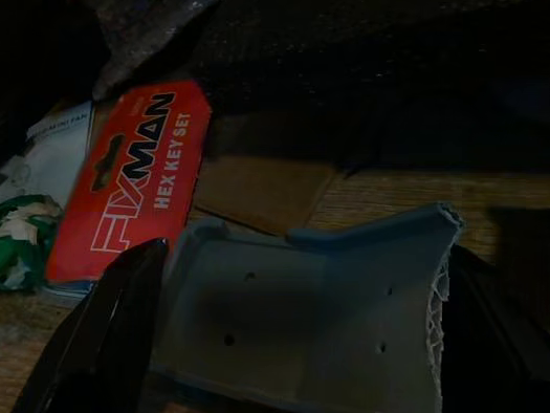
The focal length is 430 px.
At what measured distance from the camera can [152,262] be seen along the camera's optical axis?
0.10 m

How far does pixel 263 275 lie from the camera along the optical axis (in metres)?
0.12

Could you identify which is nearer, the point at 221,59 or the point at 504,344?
the point at 504,344

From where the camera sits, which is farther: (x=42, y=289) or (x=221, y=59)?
(x=42, y=289)

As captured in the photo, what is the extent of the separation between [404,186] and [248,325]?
62mm

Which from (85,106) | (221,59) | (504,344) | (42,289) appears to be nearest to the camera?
(504,344)

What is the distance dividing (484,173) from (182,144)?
0.11 metres

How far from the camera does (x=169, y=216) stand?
0.495 feet

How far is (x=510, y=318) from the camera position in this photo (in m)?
0.08

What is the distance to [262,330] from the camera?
10.8 cm

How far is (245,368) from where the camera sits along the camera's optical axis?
0.10 meters

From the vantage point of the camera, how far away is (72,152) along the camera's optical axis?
20.6 centimetres

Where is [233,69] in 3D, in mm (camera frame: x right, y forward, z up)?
(-11, 114, 37)

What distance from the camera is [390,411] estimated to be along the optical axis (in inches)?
3.32

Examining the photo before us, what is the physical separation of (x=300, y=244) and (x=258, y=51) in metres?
0.05

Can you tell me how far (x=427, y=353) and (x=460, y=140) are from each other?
0.244 ft

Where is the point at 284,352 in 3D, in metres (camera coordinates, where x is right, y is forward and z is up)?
(0.002, 0.102, -0.034)

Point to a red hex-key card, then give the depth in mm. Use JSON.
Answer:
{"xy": [137, 180], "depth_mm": 165}
